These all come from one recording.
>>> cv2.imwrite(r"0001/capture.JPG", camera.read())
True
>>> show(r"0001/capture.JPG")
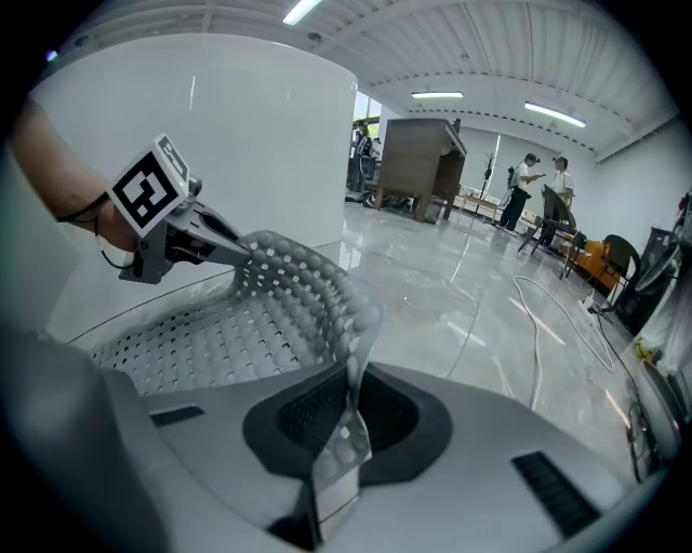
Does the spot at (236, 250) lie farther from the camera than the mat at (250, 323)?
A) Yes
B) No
B)
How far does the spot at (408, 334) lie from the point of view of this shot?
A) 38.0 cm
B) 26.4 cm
B)
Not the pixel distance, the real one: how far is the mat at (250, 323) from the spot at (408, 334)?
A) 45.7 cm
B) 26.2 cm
B)
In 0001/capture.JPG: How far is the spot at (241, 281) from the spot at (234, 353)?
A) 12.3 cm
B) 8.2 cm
A)
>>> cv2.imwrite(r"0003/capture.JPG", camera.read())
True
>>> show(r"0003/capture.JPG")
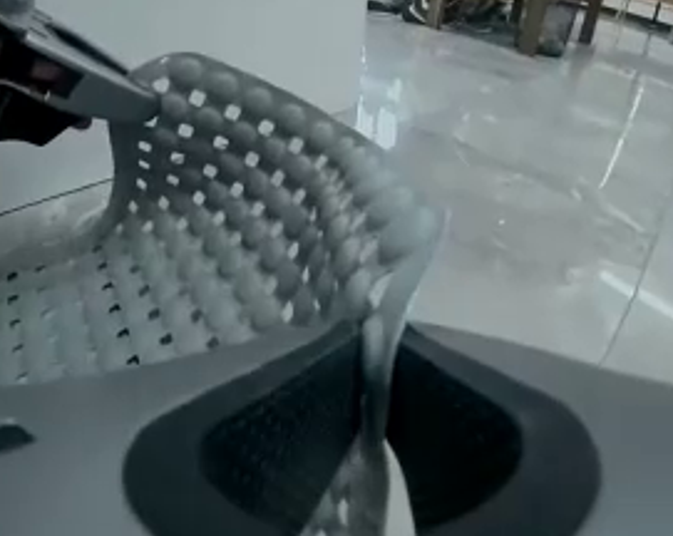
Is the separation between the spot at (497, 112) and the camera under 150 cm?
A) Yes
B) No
A)
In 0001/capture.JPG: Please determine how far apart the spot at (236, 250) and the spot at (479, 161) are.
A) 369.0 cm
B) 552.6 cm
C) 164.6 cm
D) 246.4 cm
B)
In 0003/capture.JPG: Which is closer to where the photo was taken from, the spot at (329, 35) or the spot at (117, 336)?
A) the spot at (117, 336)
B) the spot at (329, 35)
A)
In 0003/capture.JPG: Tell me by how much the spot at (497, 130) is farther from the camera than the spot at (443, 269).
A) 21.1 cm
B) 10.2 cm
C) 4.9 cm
A)
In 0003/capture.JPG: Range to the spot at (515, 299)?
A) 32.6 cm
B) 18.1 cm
A)
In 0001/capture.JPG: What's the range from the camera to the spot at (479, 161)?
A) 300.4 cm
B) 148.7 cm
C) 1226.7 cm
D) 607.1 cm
A)
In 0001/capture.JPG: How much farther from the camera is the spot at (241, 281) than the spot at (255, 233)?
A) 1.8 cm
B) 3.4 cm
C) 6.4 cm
B)
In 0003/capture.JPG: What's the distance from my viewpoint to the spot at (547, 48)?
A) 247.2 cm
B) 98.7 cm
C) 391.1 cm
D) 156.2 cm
B)
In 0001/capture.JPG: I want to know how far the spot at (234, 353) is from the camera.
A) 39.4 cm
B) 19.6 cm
B)
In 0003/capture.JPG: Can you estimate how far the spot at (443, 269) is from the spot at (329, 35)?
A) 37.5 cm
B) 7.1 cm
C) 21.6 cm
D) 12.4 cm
A)
